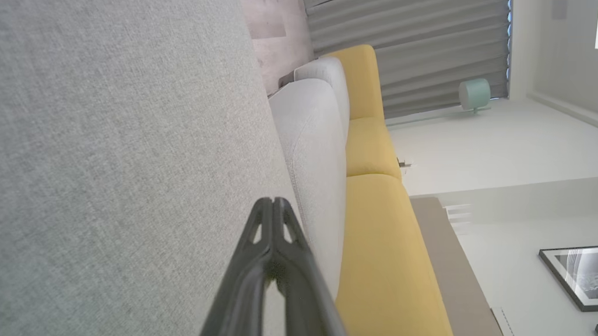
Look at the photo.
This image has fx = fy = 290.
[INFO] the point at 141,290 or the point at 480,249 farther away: The point at 480,249
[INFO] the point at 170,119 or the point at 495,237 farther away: The point at 495,237
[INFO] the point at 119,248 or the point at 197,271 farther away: The point at 197,271
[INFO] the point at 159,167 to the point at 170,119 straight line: 36 mm
